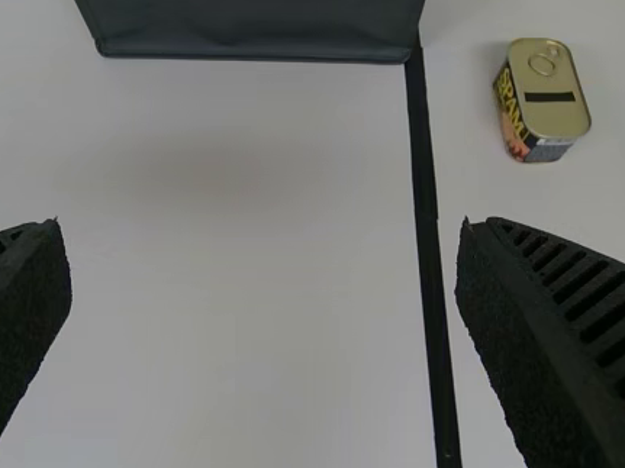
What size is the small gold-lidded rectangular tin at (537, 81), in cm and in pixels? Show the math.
Physical size ≈ 10.7 cm
Opposite edges: (529, 38), (553, 159)
Apparent size = √((553 − 529)² + (159 − 38)²) = 123 px
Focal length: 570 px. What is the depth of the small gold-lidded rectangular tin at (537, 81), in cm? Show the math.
Depth = focal length × physical size / apparent size = 570 × 10.7 / 123 = 49.6 cm
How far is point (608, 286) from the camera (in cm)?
8.7
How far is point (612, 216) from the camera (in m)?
0.472
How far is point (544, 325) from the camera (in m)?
0.081
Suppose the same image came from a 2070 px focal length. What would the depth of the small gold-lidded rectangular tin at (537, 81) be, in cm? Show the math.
Depth = focal length × physical size / apparent size = 2070 × 10.7 / 123 = 180.1 cm
